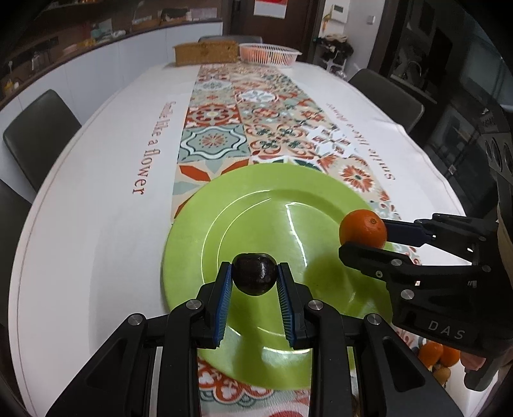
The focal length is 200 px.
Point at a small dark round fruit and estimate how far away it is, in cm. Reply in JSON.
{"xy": [255, 273], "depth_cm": 11.0}
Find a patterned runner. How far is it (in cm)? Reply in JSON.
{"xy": [224, 128], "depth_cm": 29.2}
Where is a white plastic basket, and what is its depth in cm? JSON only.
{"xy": [269, 52], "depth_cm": 57.3}
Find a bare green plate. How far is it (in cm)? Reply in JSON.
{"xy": [256, 224], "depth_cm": 18.8}
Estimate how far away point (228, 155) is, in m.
0.252
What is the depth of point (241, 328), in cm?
13.1
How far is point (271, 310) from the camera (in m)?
0.145
